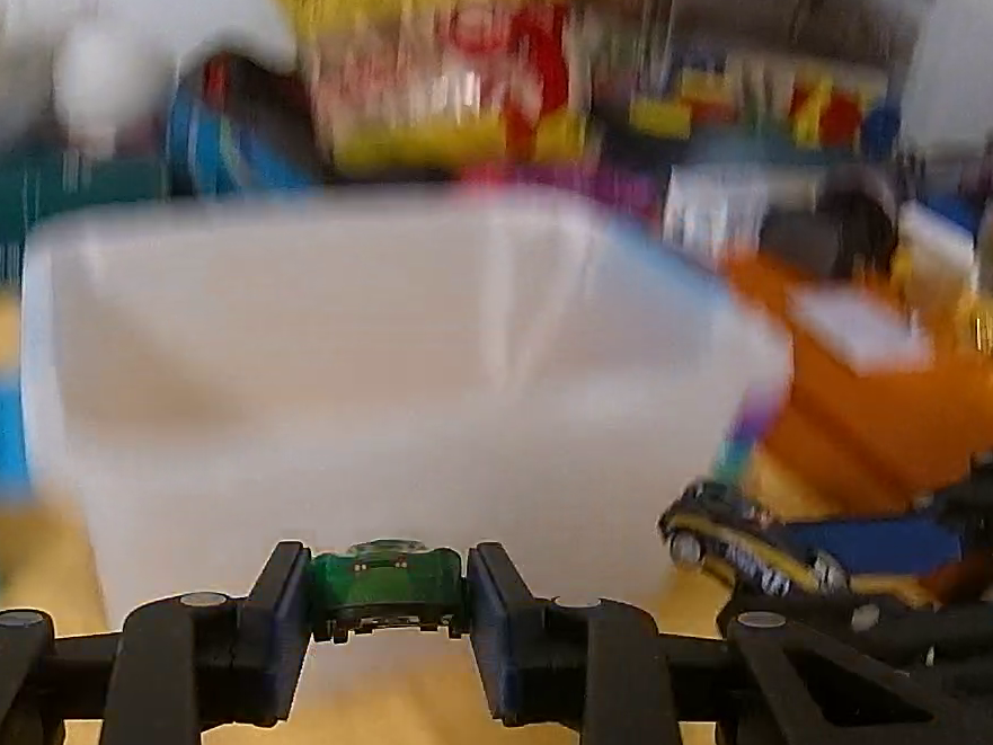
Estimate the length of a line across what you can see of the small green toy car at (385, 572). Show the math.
Real size ≈ 1.5 cm
Edges: (383, 540), (389, 628)
Size in pixels = √((389 - 383)² + (628 - 540)²) = 88 px
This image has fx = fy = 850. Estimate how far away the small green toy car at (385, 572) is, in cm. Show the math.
Depth = focal length × real size / size in pixels = 850 × 1.5 / 88 = 14.5 cm
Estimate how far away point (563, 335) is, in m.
0.440
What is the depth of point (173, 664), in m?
0.086
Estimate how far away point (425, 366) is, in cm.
44.3
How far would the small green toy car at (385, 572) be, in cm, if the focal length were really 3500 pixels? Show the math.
Depth = focal length × real size / size in pixels = 3500 × 1.5 / 88 = 59.7 cm
